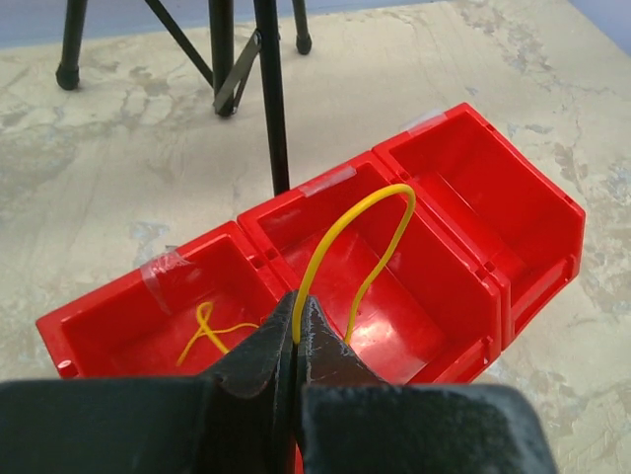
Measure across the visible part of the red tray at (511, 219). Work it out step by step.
Real size ≈ 18.1 cm
Edges: (436, 117), (553, 295)
Size in the image = √((553 - 436)² + (295 - 117)²) = 213 px
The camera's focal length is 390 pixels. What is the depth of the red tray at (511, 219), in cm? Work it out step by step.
Distance = focal length · real size / size in the image = 390 · 18.1 / 213 = 33.1 cm
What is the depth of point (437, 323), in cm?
31.8
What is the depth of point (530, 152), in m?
0.451
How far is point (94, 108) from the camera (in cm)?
36.3
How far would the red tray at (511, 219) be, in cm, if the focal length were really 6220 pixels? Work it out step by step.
Distance = focal length · real size / size in the image = 6220 · 18.1 / 213 = 528.6 cm
